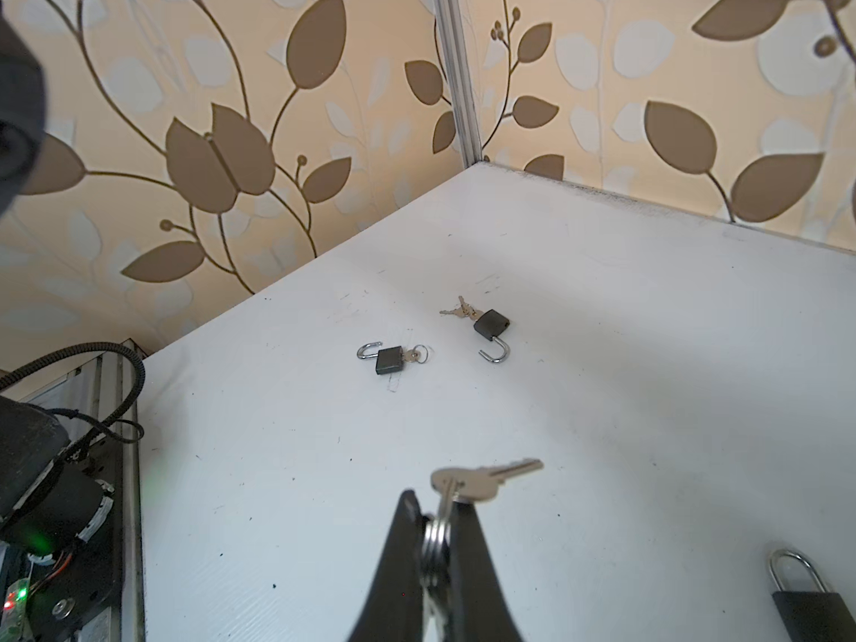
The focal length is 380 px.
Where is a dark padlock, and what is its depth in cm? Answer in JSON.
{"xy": [815, 615], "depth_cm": 20.9}
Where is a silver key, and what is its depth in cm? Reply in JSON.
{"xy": [474, 485], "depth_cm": 9.1}
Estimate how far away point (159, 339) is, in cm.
64.7
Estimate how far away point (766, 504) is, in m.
0.261
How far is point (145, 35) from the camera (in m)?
0.502
